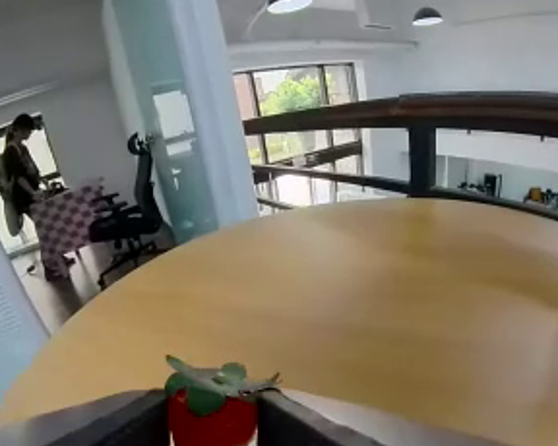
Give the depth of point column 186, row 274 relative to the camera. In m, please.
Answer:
0.52
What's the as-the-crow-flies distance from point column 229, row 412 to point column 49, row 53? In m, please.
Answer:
4.41
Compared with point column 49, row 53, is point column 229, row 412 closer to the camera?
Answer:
Yes.
